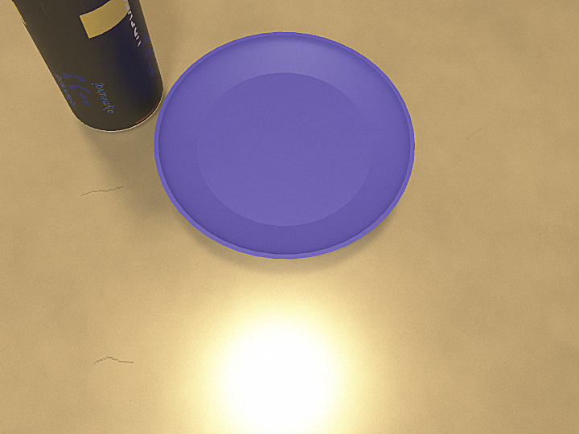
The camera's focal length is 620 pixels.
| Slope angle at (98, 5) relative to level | 90° |
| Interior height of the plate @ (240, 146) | 1 cm |
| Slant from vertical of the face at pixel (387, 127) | 68° |
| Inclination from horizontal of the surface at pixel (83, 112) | 90° |
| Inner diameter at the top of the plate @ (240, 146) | 13 cm |
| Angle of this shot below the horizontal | 67° |
